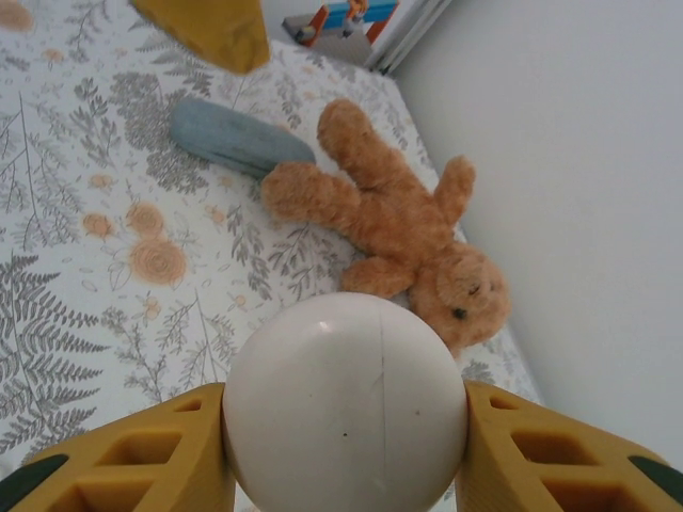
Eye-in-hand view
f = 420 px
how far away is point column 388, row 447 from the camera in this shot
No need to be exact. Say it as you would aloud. Eight centimetres.
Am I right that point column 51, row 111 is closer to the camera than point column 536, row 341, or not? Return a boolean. True
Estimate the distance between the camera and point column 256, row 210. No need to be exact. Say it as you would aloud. Forty-five centimetres.
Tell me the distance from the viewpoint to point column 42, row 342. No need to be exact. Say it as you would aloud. Twenty-nine centimetres.
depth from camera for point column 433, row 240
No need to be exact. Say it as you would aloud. Forty-six centimetres.
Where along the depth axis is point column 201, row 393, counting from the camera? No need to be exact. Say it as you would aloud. Nine centimetres.
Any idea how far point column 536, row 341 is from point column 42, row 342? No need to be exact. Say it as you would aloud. Sixty centimetres.
